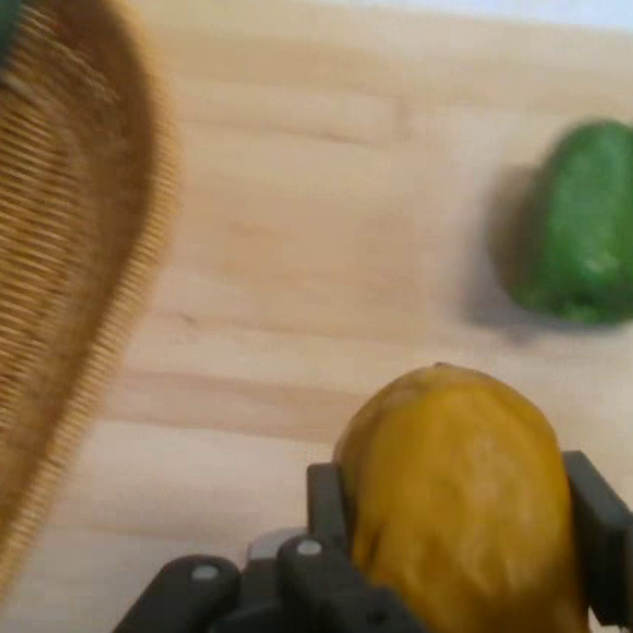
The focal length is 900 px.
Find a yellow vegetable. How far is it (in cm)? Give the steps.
Position in the image: (453, 469)
Endpoints: (354, 526), (569, 494)
Span in pixels = sqrt((569 - 354)^2 + (526 - 494)^2) = 217 px
Physical span ≈ 3.9 cm
Depth = focal length * physical span / span in pixels = 900 * 3.9 / 217 = 16.2 cm
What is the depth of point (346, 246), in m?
0.40
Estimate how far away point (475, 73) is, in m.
0.42
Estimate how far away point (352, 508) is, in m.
0.17
